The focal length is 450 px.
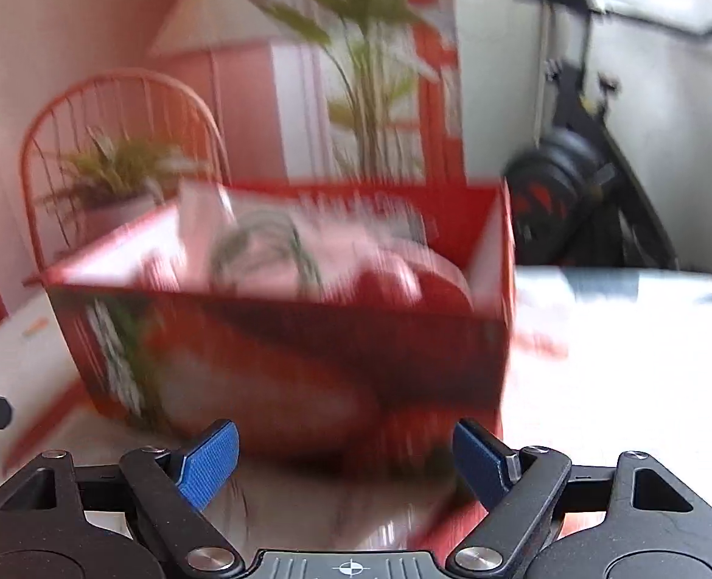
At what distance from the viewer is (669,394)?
0.950 ft

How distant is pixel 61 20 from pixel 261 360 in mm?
796

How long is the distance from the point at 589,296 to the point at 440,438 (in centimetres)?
31.3

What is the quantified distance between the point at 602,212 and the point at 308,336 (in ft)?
2.949

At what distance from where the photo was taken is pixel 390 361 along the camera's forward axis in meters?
0.207

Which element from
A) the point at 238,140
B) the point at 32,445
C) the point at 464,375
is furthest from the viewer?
the point at 238,140

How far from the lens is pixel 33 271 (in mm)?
752

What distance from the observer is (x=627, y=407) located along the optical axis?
28.7cm

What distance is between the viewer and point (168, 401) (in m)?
0.275

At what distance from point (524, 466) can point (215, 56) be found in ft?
2.715

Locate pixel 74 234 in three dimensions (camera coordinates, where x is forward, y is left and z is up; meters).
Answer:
(0.757, 0.543, 0.116)

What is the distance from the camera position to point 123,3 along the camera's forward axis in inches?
24.16

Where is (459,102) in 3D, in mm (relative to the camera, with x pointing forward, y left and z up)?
(890, -218, 397)

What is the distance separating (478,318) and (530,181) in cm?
103.5

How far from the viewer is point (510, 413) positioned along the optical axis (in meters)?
0.301

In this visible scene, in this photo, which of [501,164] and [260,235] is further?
[501,164]

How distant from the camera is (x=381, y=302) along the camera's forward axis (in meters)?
0.195

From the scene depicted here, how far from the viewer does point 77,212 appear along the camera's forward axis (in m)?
0.743

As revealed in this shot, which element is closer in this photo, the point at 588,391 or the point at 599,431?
the point at 599,431

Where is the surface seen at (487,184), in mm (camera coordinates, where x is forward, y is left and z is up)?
(373, -112, 91)

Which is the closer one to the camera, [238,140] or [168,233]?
[168,233]

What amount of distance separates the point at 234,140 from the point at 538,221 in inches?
29.91

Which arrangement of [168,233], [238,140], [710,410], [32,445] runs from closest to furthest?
[710,410]
[32,445]
[168,233]
[238,140]
